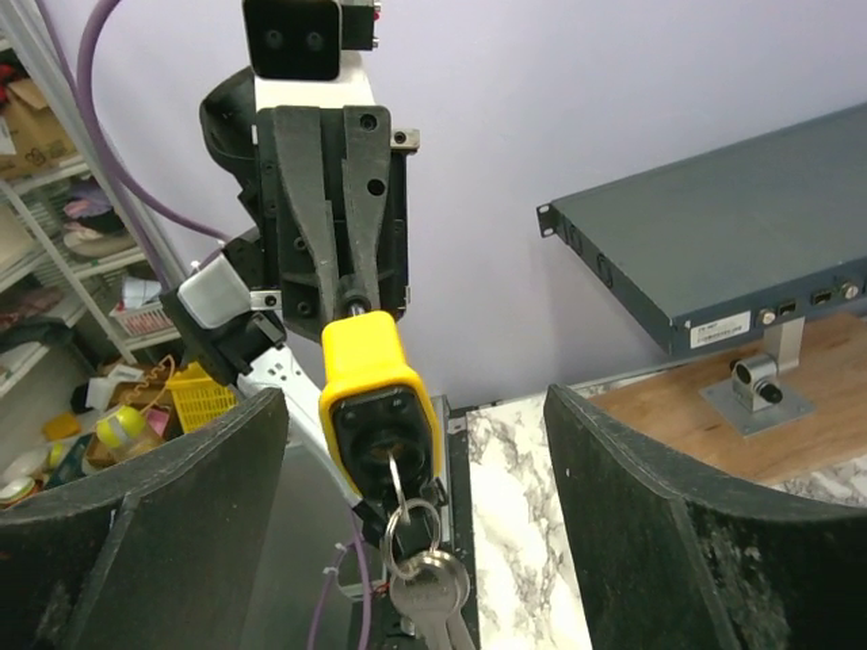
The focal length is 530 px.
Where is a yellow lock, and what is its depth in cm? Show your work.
Location: (377, 413)
Edges: (321, 423), (424, 389)
Size in pixels = √((424 − 321)² + (423 − 389)²) = 108 px
Physical size ≈ 2.8 cm
Depth = focal length × physical size ÷ size in pixels = 530 × 2.8 ÷ 108 = 13.7 cm
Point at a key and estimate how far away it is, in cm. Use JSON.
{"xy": [426, 599], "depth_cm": 13.8}
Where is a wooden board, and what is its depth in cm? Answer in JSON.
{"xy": [664, 406], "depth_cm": 73.7}
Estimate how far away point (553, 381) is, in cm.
88.9
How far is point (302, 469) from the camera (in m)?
0.855
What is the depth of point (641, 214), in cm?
56.2
